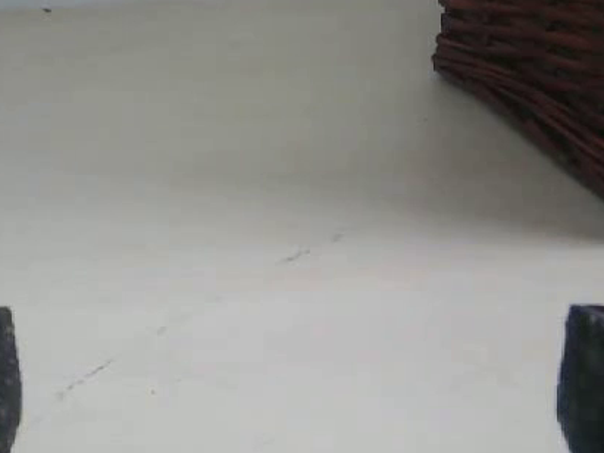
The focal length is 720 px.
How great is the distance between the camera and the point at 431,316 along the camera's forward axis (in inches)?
13.70

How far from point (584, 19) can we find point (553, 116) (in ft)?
0.20

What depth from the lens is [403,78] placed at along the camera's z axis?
0.52m

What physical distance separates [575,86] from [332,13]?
10.14 inches

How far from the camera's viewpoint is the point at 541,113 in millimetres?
436

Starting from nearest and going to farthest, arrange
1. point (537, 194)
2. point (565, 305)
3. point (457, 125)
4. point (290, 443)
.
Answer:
point (290, 443)
point (565, 305)
point (537, 194)
point (457, 125)

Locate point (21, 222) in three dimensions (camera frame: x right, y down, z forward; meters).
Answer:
(-0.163, -0.002, 0.420)

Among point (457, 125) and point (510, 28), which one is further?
point (457, 125)

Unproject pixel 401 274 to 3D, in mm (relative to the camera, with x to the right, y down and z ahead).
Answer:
(50, 24, 371)

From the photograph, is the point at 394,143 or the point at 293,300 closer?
the point at 293,300

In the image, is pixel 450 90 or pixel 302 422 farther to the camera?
pixel 450 90

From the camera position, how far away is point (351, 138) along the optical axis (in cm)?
46.6

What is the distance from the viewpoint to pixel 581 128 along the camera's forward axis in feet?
1.33

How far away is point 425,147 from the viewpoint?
452 millimetres

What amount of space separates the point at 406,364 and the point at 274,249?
9.9 cm

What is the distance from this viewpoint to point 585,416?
11.5 cm

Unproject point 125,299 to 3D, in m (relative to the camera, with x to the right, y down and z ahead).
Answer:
(-0.089, 0.037, 0.370)

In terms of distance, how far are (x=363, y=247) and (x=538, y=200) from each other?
0.342ft

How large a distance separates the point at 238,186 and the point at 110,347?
0.429 feet

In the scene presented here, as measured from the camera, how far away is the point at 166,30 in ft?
2.00

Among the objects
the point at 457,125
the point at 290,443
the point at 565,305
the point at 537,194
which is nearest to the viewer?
the point at 290,443

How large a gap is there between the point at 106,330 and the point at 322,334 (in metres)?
0.10

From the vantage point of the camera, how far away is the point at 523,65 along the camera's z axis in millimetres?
431
